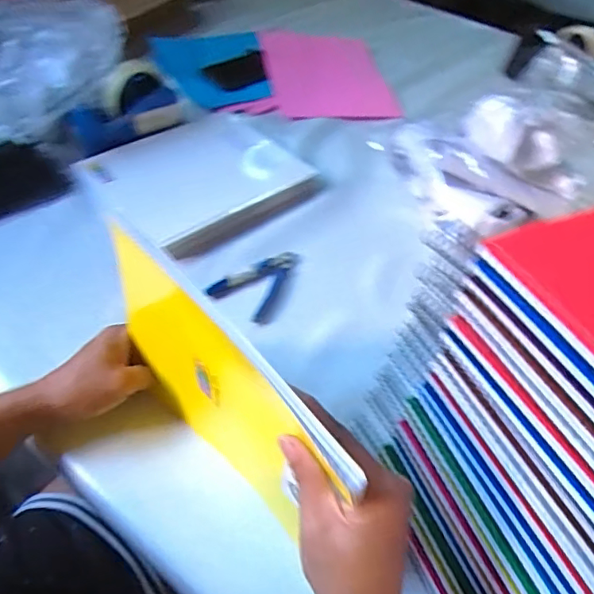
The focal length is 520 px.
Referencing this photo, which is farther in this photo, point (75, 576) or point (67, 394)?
point (75, 576)

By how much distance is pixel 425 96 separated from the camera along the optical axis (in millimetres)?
1042

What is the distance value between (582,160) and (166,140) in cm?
56.5

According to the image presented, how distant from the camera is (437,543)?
0.386 meters

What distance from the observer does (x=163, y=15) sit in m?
1.050

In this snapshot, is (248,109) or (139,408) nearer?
(139,408)

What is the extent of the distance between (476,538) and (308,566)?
14.3cm

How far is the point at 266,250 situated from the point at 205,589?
0.372m

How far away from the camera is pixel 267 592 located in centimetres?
39.6

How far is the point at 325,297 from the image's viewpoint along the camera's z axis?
2.018 feet

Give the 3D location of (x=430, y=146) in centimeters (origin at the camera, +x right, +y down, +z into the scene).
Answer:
(18.1, -20.5, 71.2)

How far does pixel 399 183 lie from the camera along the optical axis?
29.72 inches

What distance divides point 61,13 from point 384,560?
2.431ft

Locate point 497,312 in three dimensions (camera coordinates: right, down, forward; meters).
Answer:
(0.113, 0.009, 0.295)

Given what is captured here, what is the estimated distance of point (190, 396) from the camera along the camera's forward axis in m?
0.475

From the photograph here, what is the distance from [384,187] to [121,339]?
45.5 cm

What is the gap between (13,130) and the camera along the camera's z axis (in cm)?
66.2

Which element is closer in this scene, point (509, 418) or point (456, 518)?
point (509, 418)

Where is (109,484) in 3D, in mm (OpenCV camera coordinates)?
(-157, 157, 438)

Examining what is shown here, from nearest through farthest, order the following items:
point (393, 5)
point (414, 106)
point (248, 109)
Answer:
point (248, 109)
point (414, 106)
point (393, 5)

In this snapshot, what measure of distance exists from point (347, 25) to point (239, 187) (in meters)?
0.784

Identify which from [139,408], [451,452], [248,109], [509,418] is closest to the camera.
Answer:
[509,418]

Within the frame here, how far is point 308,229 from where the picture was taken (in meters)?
0.697
